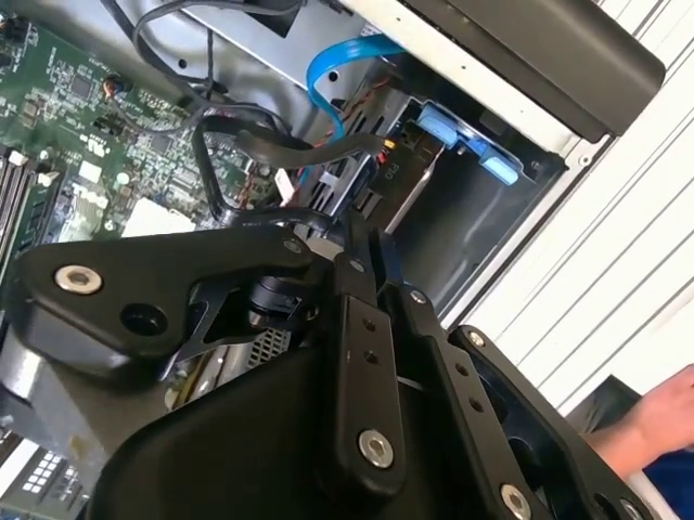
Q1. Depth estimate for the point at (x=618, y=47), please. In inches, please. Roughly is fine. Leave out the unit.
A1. 6

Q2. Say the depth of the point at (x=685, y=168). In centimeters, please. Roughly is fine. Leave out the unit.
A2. 34

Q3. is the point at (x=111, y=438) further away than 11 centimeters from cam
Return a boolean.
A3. false

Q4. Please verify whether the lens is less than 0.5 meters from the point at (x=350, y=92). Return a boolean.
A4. true

